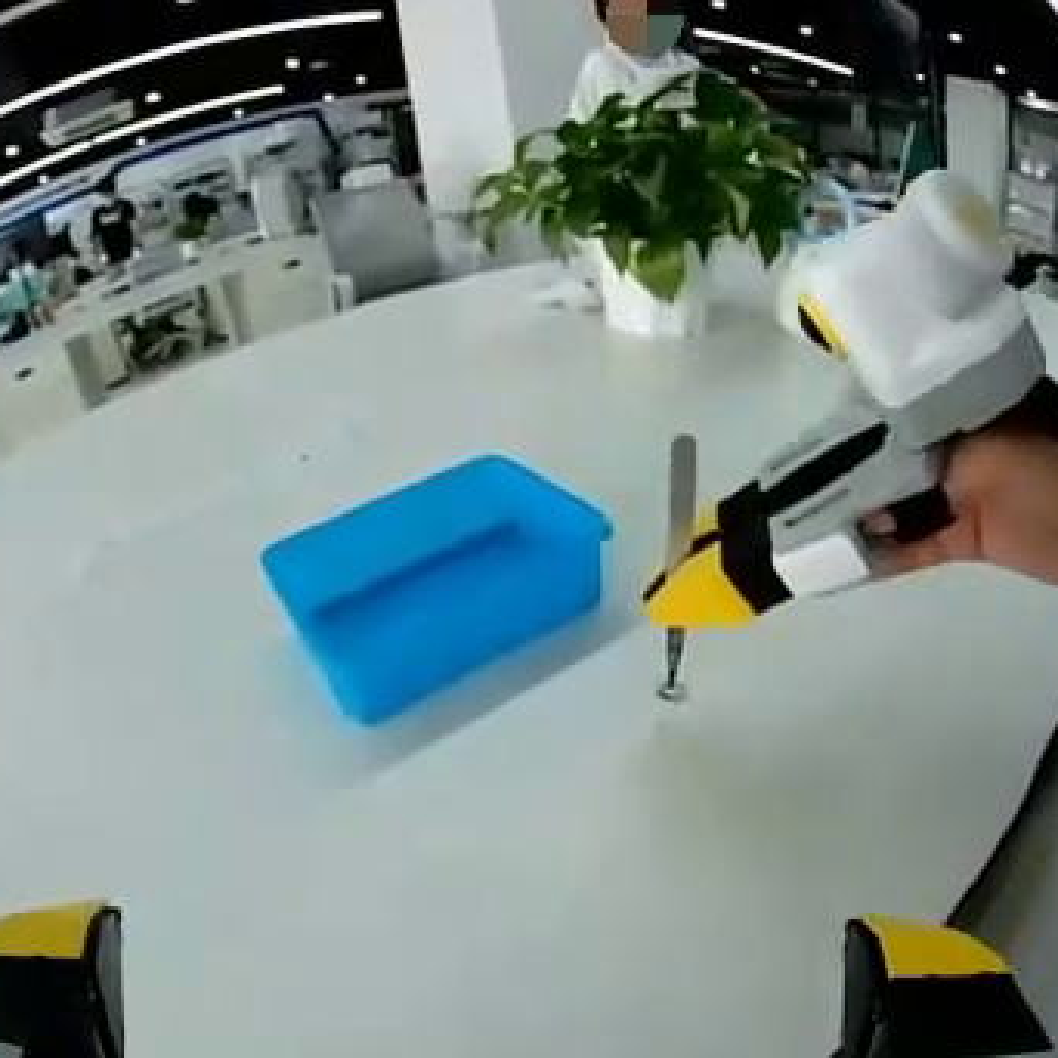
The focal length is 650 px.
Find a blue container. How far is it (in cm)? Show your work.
Pixel: (474, 558)
Opposite edges: (307, 643), (581, 500)
Span in pixels = √((581 - 307)² + (643 - 500)²) = 309 px
Physical span ≈ 18.1 cm
Distance = focal length × physical span / span in pixels = 650 × 18.1 / 309 = 38.1 cm
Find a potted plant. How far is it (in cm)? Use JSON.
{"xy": [654, 177], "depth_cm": 54.0}
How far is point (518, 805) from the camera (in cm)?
27.5
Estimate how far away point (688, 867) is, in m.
0.24
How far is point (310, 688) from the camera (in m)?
0.35
